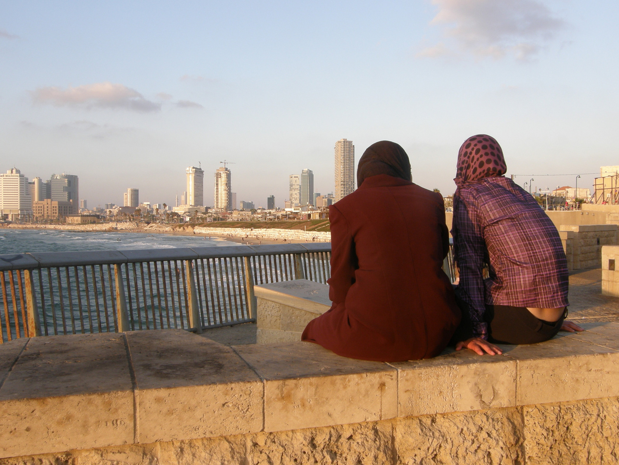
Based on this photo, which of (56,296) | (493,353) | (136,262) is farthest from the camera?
(56,296)

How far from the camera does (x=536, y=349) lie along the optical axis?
8.16 ft

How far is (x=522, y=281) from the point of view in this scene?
2.56 metres

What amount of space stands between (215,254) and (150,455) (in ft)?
15.9

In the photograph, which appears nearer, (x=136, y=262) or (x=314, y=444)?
(x=314, y=444)

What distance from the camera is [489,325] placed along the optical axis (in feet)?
8.73

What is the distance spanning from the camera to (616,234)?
15.8 m

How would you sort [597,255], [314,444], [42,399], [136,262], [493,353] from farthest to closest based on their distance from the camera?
[597,255] > [136,262] > [493,353] > [314,444] > [42,399]

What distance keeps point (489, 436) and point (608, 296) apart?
8227mm

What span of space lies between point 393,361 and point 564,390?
2.95 feet

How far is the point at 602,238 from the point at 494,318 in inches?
568

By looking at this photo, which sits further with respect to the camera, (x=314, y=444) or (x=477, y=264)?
(x=477, y=264)

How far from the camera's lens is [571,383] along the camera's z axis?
2.32m

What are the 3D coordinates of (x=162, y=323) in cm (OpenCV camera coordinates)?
(-197, 122, 606)

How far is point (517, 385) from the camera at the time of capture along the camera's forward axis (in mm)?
2242

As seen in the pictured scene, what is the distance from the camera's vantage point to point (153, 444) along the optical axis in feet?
6.06

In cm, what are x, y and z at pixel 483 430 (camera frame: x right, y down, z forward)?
(87, 99, 227)

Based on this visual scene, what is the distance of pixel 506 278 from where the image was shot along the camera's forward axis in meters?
2.61

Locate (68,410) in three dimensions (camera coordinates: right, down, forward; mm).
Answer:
(-887, 657, 1671)

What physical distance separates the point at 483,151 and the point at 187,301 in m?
4.94

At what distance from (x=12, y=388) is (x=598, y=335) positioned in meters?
3.10

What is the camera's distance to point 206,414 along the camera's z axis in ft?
6.00
